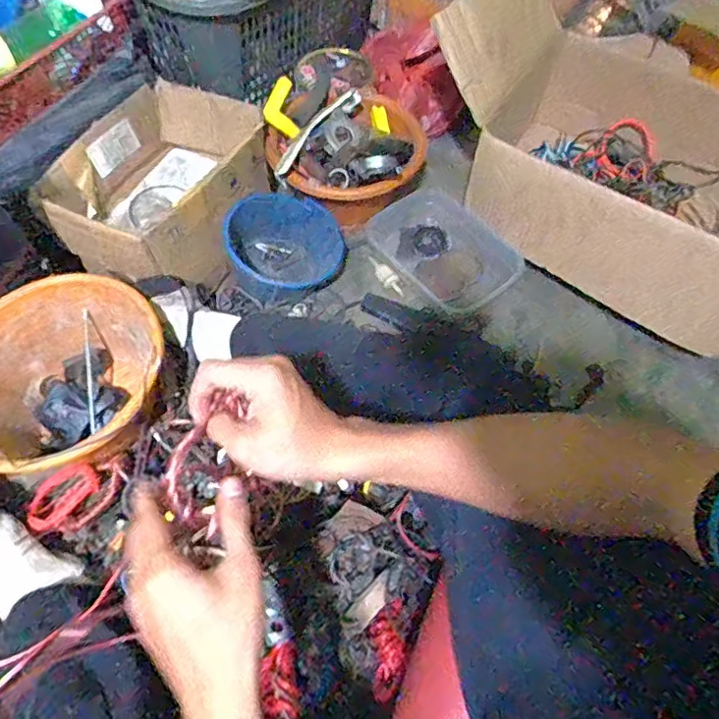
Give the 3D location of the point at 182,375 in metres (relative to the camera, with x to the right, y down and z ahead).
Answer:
(-0.251, 0.017, 0.789)

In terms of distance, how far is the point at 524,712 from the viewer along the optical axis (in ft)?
1.482

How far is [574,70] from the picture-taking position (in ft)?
3.121

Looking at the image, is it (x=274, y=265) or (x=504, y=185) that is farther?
(x=274, y=265)

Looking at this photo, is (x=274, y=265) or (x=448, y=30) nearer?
(x=448, y=30)

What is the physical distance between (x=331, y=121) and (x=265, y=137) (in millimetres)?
111

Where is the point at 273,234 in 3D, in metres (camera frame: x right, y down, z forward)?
(-0.145, -0.216, 0.902)

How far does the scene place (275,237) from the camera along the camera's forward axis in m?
0.906

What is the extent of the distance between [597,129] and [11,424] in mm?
1101

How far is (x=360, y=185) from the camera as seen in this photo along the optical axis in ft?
2.711

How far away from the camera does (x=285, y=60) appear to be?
0.938 metres

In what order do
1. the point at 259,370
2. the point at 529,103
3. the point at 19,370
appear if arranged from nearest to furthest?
the point at 259,370 → the point at 19,370 → the point at 529,103

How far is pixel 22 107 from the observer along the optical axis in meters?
0.755

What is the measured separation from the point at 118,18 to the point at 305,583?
2.771 ft

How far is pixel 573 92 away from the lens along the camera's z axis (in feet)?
3.254

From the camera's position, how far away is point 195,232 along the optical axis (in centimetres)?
77.9

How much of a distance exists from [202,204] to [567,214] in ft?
1.804

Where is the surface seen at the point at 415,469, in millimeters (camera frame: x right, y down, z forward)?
(41, 76, 408)

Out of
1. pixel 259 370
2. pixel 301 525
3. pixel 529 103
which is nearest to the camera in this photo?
pixel 259 370

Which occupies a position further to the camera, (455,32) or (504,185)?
(504,185)

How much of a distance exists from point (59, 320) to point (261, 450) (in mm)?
546

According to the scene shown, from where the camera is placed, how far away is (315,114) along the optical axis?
861 millimetres

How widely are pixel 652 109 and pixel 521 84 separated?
25.4cm
